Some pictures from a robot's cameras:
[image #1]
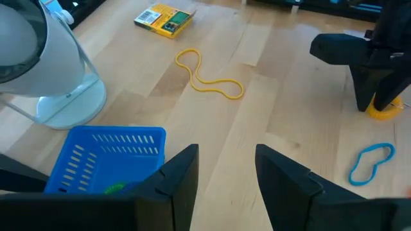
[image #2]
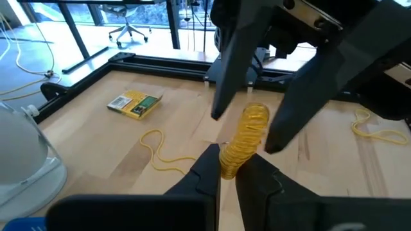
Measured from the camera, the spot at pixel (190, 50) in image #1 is 38.3 centimetres away.
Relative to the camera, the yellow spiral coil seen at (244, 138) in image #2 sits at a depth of 7.6 centimetres.
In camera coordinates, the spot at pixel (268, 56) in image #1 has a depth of 36.5 centimetres.
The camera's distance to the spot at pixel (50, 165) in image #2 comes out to 33.4 centimetres.
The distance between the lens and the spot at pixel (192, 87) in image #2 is 52.4 centimetres.
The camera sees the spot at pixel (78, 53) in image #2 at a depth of 287.7 centimetres.
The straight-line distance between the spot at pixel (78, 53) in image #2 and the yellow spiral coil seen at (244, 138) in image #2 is 345.5 centimetres.
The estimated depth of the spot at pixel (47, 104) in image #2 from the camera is 46.9 centimetres.
